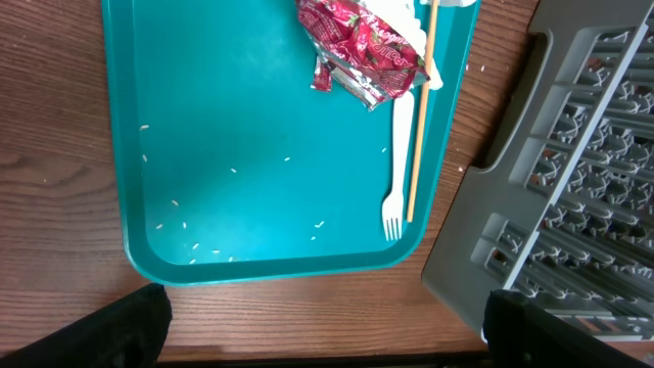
How big is the gap between the gripper tips and the teal tray located at (212, 57)?
A) 3 inches
B) 16 inches
C) 5 inches
D) 9 inches
D
left or right to line up w/ the red-and-silver foil wrapper located at (369, 57)?
A) left
B) right
B
Is the fork located at (403, 107) still farther away than 4 inches along the line the tool tip is pointing?
A) Yes
B) No
A
